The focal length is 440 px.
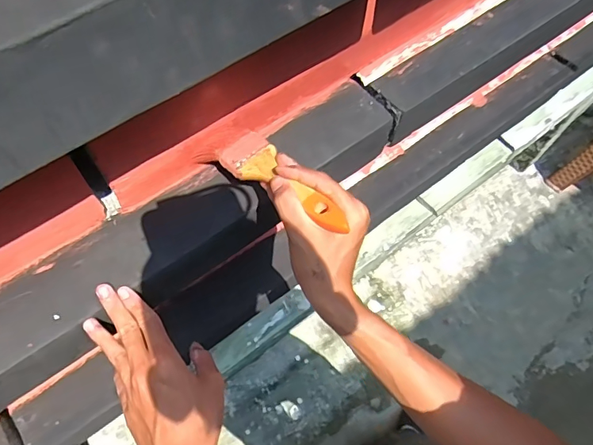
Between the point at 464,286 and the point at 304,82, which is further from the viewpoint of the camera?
the point at 464,286

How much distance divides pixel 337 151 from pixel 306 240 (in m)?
0.160

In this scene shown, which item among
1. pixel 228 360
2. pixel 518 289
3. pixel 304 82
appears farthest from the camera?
pixel 518 289

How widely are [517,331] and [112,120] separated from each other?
160.7 centimetres

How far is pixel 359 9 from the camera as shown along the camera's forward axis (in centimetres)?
48.3

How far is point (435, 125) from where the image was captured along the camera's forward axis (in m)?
0.888

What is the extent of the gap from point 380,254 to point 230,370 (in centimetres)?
44.5

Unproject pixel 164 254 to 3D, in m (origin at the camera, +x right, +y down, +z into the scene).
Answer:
(-0.136, 0.033, 0.452)

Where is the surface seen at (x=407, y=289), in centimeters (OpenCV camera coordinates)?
(38.9, 23.7, 158.4)

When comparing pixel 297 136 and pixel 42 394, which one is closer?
pixel 297 136

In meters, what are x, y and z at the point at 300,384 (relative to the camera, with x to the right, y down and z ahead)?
(0.010, 0.517, 1.427)

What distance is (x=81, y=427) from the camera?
634 millimetres

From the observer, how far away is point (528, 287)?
1607 millimetres

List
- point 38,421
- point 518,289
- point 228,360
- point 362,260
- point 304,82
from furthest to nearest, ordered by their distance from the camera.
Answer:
point 518,289 → point 362,260 → point 228,360 → point 38,421 → point 304,82

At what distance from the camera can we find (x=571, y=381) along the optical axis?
1.515m

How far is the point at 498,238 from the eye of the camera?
1.709 meters

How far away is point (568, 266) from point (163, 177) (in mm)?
1679

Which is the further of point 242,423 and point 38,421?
point 242,423

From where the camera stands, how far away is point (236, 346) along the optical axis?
96.7 cm

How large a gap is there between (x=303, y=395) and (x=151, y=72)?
1.330 meters

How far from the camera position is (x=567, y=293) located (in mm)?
1640

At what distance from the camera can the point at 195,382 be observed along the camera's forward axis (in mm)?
385

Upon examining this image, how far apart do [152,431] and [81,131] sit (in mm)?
248
